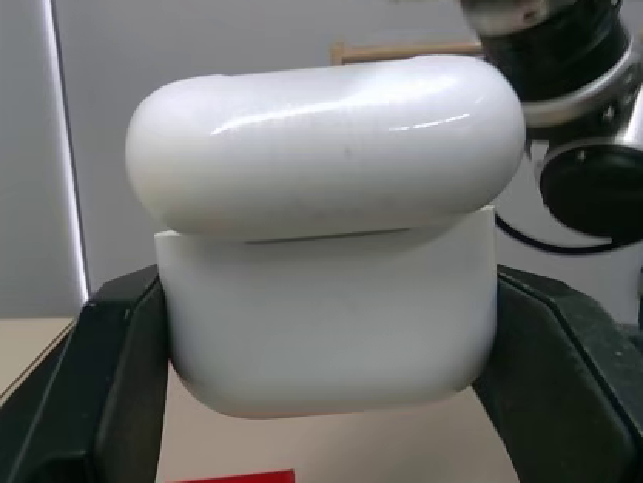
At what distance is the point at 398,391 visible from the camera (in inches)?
3.46

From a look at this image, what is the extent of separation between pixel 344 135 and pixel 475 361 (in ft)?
0.127

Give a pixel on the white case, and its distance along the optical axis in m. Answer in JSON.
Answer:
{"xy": [327, 243], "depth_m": 0.084}

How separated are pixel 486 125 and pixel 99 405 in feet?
0.181

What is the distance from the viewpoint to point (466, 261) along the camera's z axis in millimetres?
86

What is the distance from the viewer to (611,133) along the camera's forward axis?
0.971 feet

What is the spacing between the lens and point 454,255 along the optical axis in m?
0.086

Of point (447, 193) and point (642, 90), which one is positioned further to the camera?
point (642, 90)

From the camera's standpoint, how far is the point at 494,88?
0.078 meters

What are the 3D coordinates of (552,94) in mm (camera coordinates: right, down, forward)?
(106, -67, 289)

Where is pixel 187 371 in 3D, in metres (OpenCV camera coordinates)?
(-0.020, 0.019, 0.088)

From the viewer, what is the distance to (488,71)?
0.264 ft

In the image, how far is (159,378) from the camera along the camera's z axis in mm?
87

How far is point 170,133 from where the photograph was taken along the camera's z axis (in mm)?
74

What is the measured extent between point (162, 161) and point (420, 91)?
0.033 meters
